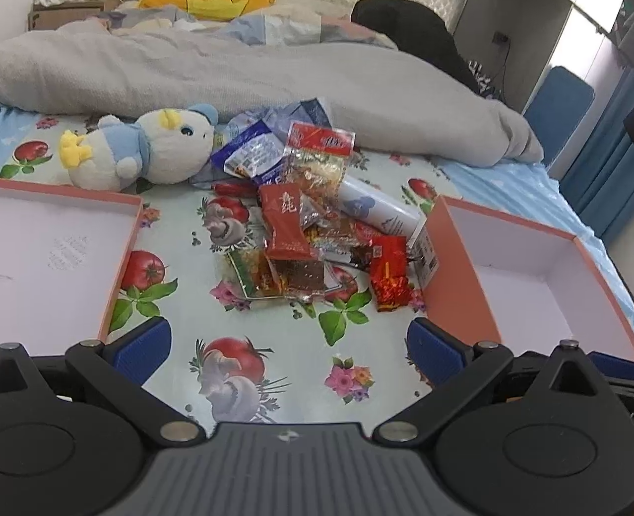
Question: Tell me whether the blue chair near (x=559, y=96) is closer to the camera than the red sachet near (x=285, y=220).
Answer: no

Question: Measure how much further back the grey duvet near (x=191, y=67) is relative to the red foil pack near (x=390, y=272). Use inches. Tell me briefly.
Answer: 7.3 in farther.

Question: the depth at point (x=143, y=116) in inches? Answer in a sentence.
Answer: It's roughly 19.5 in from the lens.

Question: In the actual world, the grey duvet near (x=191, y=67) is how far from the red sachet near (x=285, y=220) in inches? Answer in a sentence.
Answer: They're about 18.0 in apart.

Question: how far apart the red foil pack near (x=390, y=272) and the white can near (x=377, y=210)
Use inches. Tell me briefly.
Answer: Around 4.7 in.

Question: Distance of point (x=452, y=346) from the lens in inches? Tell me briefly.
Answer: Maybe 4.4 in.

Question: Which is the more faraway one, the plush duck near (x=141, y=151) or the white can near (x=377, y=210)? Answer in a sentence.
Answer: The white can lies farther out.

